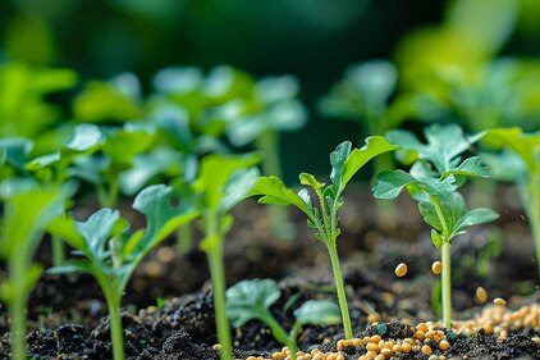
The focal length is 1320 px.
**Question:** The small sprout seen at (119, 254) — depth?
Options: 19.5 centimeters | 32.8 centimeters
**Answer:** 32.8 centimeters

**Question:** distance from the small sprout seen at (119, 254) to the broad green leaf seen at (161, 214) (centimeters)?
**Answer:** 1.4 centimeters.

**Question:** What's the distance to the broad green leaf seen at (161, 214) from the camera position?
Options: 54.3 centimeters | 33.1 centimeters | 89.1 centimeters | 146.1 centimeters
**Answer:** 33.1 centimeters

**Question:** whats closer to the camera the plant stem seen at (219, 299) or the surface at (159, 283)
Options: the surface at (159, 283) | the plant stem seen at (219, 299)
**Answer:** the plant stem seen at (219, 299)

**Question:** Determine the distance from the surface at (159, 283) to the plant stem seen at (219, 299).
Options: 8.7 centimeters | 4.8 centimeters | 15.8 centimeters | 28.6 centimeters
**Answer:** 15.8 centimeters

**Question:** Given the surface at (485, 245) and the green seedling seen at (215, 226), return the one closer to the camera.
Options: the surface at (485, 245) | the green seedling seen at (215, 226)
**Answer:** the green seedling seen at (215, 226)

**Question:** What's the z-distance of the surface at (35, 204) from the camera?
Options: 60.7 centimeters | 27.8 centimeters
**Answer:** 27.8 centimeters

